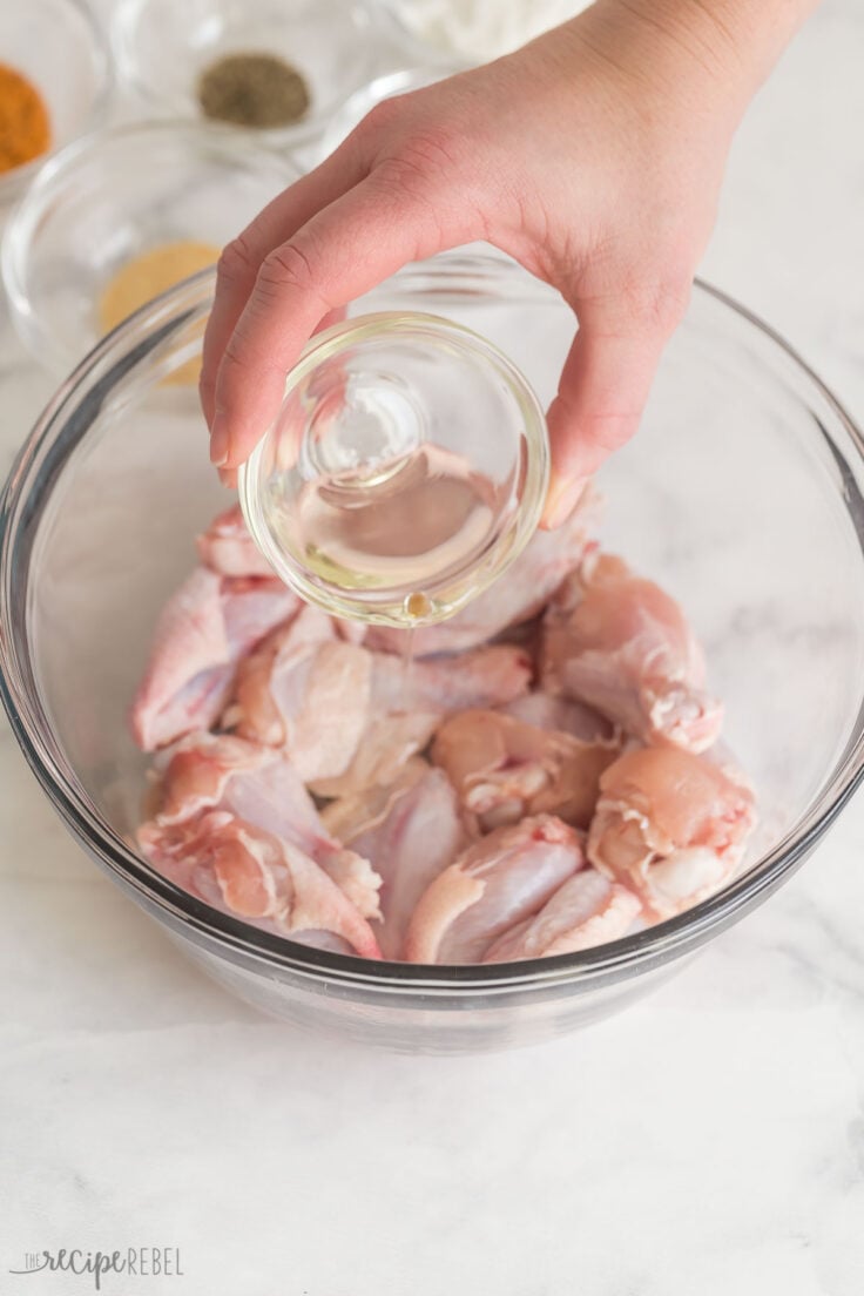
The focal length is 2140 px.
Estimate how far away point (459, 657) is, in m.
0.62
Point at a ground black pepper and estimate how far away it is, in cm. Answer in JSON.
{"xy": [252, 90], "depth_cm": 72.3}
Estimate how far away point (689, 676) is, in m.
0.58
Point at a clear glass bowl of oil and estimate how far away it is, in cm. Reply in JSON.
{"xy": [398, 471], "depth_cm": 56.0}
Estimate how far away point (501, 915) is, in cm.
54.7
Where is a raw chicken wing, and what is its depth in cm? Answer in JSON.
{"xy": [258, 879], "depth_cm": 54.0}
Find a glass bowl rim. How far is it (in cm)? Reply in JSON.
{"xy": [375, 333], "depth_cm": 55.7}
